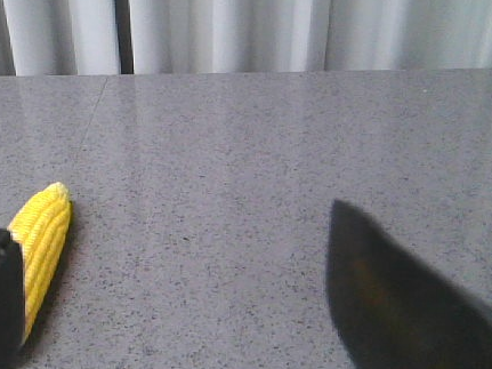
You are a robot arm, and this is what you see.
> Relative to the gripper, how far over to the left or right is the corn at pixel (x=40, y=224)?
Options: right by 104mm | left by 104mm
left by 104mm
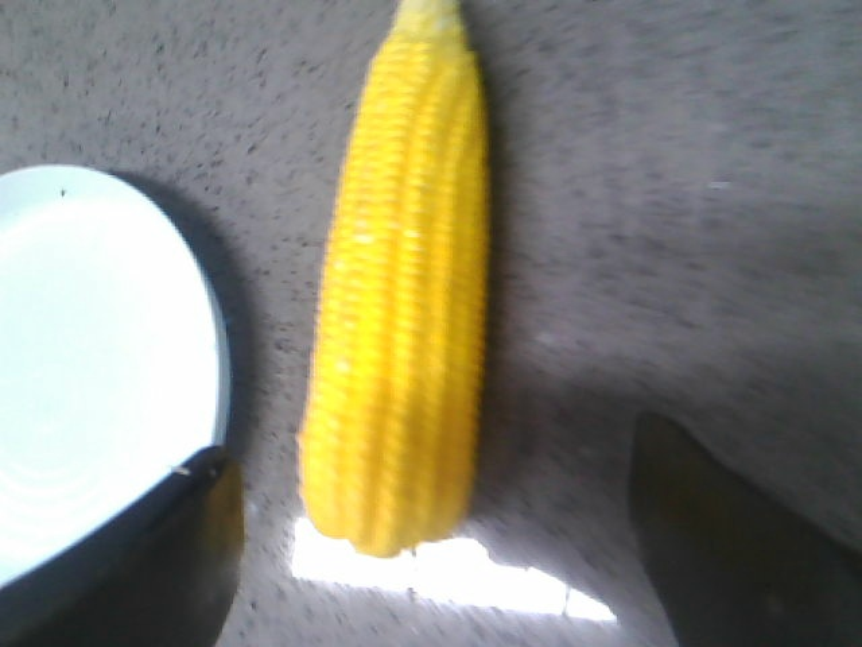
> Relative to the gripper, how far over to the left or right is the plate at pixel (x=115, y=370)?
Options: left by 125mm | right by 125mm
left by 125mm
